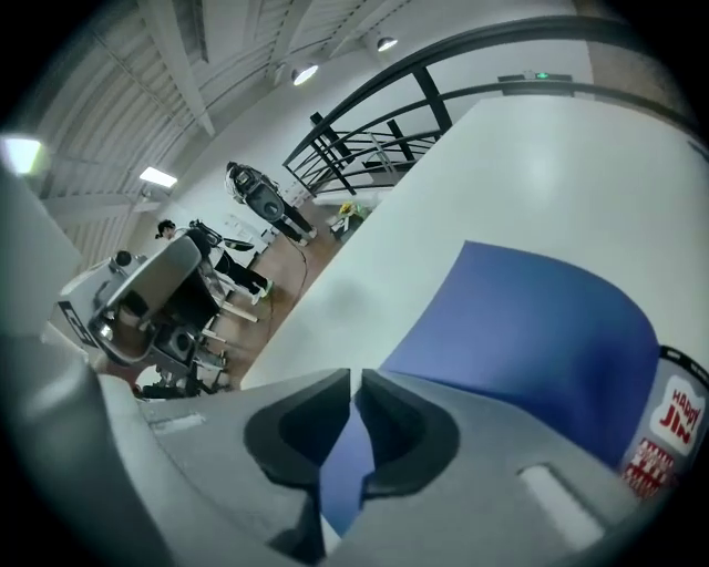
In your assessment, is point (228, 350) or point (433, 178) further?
point (228, 350)

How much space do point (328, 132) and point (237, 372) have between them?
4.329m

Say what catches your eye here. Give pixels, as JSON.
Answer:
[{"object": "thin blue cover", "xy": [531, 321]}]

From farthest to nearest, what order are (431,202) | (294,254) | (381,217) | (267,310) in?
(294,254) → (267,310) → (381,217) → (431,202)

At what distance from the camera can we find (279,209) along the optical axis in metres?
1.709

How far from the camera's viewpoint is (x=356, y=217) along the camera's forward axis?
5.792 feet

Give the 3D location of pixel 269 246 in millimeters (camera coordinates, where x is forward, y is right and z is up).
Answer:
(3417, -1907, 880)

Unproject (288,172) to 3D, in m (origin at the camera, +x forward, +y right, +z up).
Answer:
(3.468, -1.646, 2.774)

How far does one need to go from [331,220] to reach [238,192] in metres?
1.160

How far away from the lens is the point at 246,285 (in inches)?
81.50

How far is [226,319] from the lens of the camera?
2903 mm

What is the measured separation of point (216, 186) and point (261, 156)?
1228 mm

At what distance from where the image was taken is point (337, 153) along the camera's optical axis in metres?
2.924

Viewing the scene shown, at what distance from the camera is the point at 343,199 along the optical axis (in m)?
2.120

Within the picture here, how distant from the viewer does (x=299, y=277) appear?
197.6cm

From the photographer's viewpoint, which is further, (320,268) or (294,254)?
(294,254)

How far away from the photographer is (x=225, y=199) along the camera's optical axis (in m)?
2.996

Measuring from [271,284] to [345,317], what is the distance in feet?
7.780
